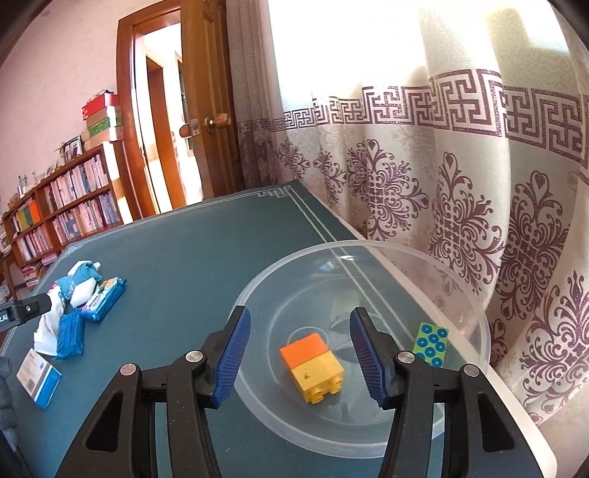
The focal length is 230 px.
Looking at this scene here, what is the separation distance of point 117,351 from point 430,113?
0.442 m

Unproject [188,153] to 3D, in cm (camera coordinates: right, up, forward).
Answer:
(-140.5, 114.1, 274.1)

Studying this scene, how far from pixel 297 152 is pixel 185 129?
16.46 inches

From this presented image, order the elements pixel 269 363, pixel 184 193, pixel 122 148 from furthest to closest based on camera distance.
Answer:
pixel 184 193 > pixel 122 148 > pixel 269 363

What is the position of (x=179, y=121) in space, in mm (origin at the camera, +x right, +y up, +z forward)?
(-1471, 1517, 2465)

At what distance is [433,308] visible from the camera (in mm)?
207

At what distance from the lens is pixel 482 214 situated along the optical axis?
5.41 inches

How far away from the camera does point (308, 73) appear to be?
0.338m

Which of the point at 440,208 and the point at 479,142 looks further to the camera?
the point at 440,208

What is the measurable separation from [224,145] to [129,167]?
3.097ft

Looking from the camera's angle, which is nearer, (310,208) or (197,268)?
(197,268)

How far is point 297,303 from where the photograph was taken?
0.790 feet

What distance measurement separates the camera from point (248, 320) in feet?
0.373

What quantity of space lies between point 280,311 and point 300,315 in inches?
0.88

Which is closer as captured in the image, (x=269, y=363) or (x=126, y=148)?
(x=269, y=363)

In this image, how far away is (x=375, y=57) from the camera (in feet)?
0.677

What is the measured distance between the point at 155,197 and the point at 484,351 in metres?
1.725

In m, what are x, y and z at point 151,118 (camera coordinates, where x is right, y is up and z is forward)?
(-1.051, 0.902, 1.326)

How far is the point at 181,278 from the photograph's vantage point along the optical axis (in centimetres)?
30.5

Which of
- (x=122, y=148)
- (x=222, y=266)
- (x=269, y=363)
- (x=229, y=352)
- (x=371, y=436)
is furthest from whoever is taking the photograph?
(x=122, y=148)

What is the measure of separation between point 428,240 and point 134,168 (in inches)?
65.29

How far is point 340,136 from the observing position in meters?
0.365

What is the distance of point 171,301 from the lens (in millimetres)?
263
